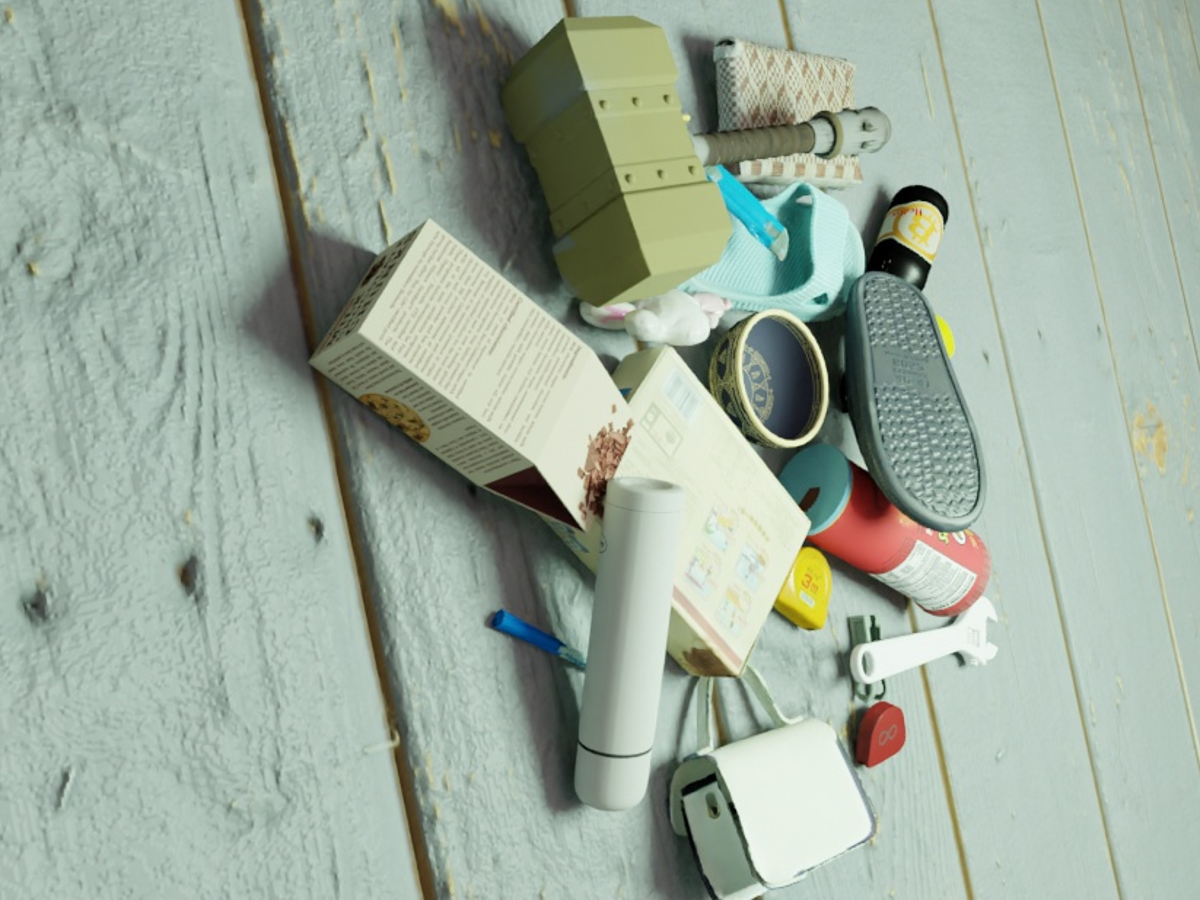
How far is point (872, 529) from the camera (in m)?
1.135
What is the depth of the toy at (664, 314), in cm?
102.5
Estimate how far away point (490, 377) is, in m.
0.834
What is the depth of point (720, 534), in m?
0.981
